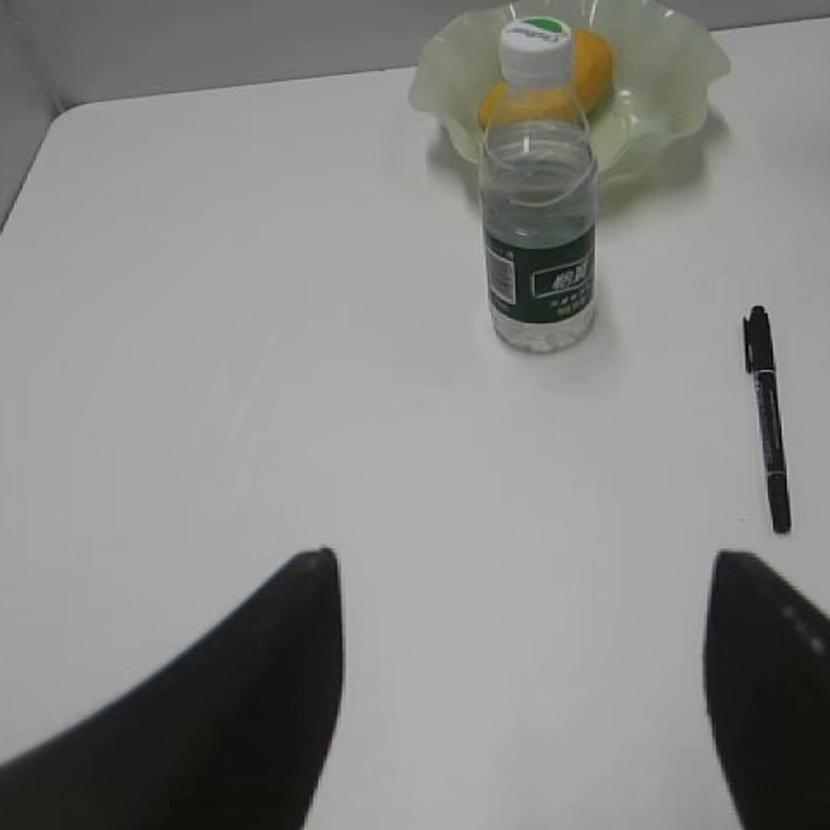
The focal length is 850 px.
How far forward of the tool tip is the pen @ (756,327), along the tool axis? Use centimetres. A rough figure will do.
roughly 35 centimetres

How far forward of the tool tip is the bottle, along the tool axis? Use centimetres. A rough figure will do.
roughly 31 centimetres

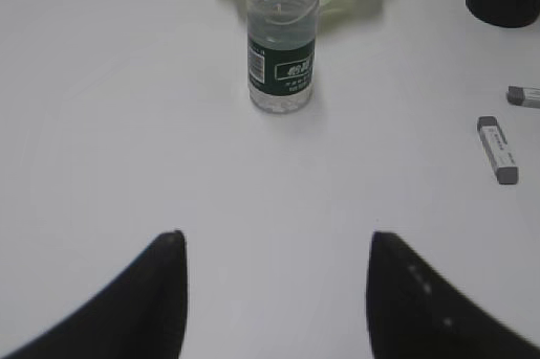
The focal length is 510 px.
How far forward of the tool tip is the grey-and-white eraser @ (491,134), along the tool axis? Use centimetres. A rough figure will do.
roughly 32 centimetres

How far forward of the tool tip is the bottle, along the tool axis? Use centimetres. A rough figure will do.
roughly 31 centimetres

